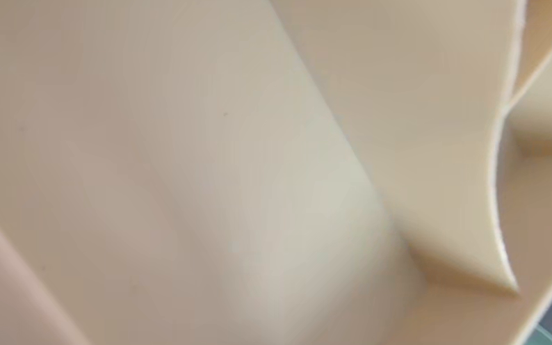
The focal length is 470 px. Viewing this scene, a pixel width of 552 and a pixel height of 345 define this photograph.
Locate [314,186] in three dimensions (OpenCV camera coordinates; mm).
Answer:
(8, 4, 128)

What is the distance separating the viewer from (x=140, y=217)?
100 millimetres

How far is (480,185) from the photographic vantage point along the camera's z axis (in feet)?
0.39

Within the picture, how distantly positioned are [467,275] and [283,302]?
0.155 ft

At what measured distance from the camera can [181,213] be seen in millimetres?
106

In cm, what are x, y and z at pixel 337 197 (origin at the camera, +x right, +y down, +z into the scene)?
(1.4, 0.7, 13.2)

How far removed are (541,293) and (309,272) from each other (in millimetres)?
52

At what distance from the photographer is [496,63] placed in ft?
0.33

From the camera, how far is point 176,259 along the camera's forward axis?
10.5cm

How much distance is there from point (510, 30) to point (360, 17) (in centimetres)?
2.5

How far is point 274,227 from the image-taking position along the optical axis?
121 mm

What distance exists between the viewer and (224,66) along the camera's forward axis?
0.374 ft

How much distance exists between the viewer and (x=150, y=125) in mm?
103

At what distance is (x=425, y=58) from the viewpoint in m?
0.11

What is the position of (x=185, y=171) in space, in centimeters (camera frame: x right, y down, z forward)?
(-2.1, 0.0, 10.8)
